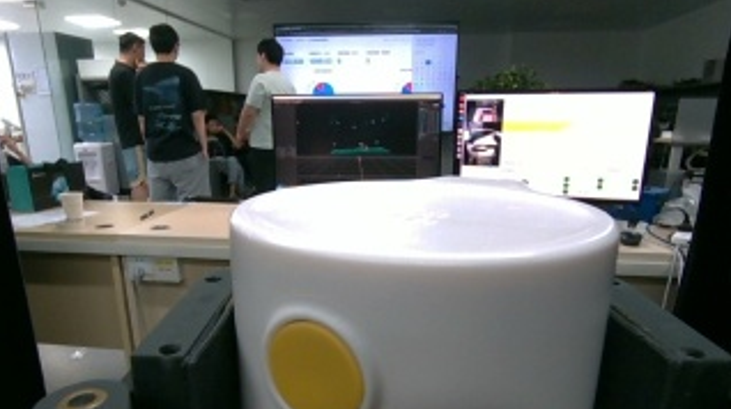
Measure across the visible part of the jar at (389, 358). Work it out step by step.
Real span ≈ 4.8 cm
Edge pixels: (240, 358), (598, 358)
Span in the image = 598 - 240 = 358 px
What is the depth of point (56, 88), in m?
4.385
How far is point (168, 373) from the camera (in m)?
0.067
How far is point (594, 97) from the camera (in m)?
1.551
